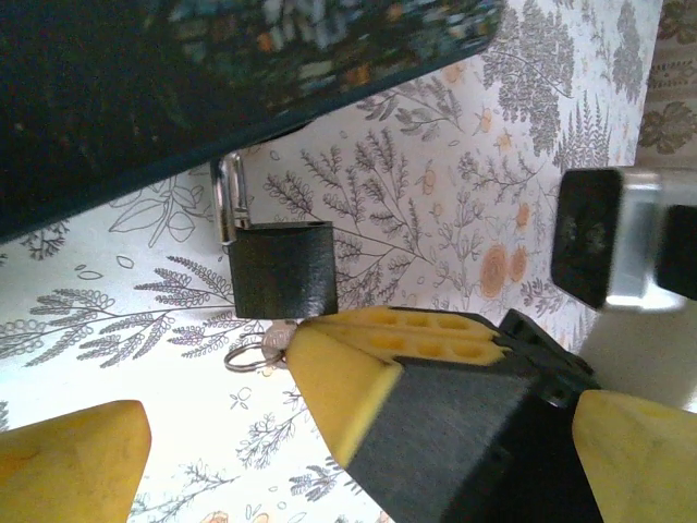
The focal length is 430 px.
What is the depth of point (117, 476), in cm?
8.2
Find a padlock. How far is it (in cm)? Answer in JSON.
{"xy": [281, 262], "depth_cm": 12.3}
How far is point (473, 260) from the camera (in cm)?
28.4
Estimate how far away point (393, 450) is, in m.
0.12
